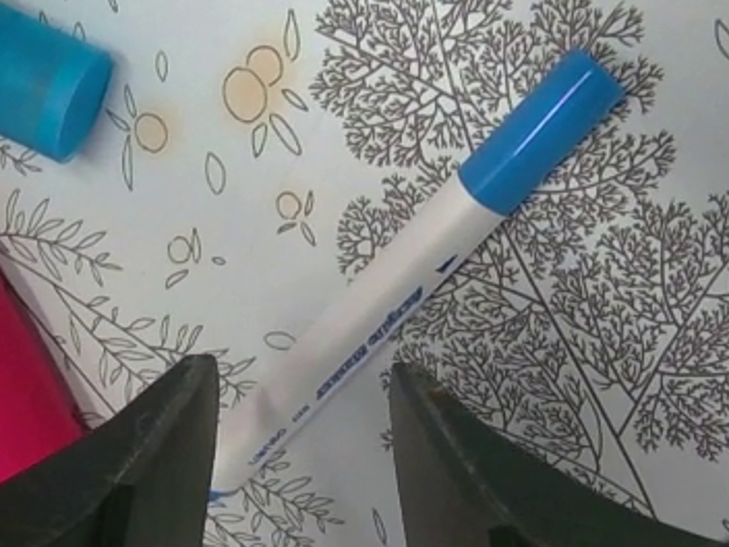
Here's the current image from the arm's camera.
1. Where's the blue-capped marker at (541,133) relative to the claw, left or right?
right
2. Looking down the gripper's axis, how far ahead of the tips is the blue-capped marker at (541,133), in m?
0.026
